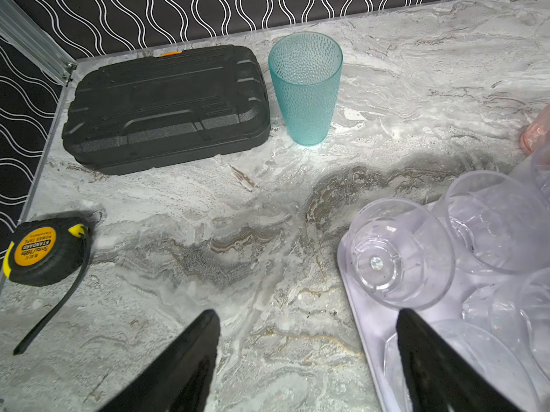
the black case at (163,111) depth estimate	28.8 centimeters
physical length of the black case at (163,111)	24.8 centimeters
true width of the black case at (163,111)	14.6 centimeters
